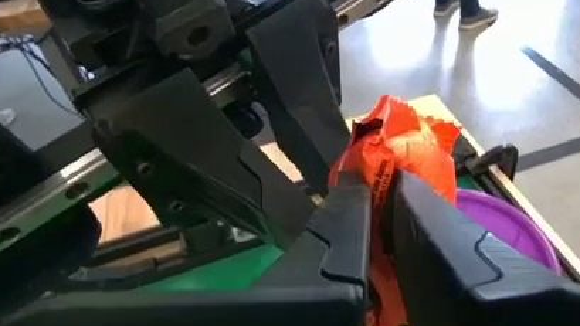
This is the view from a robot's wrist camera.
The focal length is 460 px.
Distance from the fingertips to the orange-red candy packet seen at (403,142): 1.3 cm.
